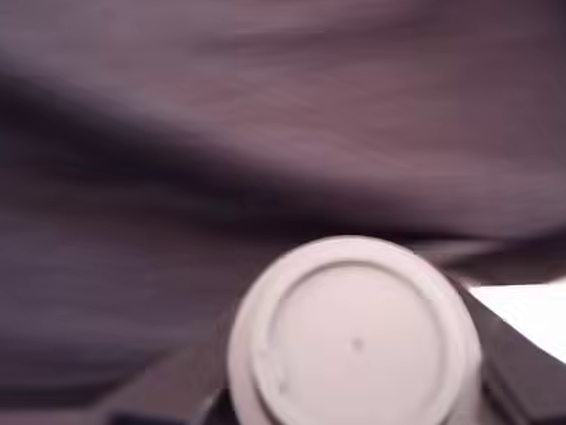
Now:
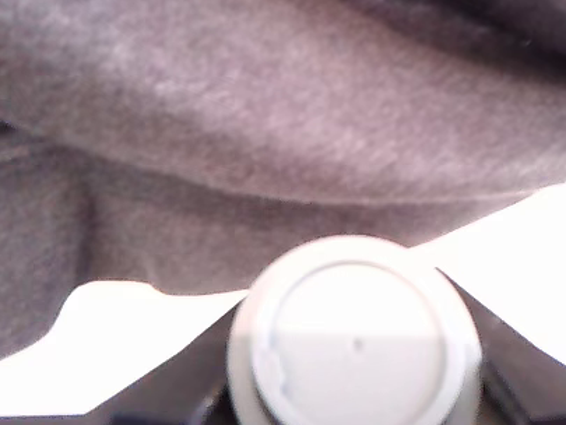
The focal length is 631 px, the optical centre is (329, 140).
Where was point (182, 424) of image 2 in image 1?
on the gripper
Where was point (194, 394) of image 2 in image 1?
on the gripper
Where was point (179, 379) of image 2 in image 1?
on the gripper
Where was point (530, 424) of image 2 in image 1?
on the gripper
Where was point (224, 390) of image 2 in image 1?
on the gripper
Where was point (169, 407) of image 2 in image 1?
on the gripper
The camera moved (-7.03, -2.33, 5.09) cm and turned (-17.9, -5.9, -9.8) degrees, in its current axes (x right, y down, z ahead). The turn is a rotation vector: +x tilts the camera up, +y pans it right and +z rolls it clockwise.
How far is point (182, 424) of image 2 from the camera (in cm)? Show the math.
In image 1: it moves with the camera, so can't triangulate
Depth ≈ 7.7 cm
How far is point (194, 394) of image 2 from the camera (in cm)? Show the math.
In image 1: it moves with the camera, so can't triangulate
Depth ≈ 8.4 cm
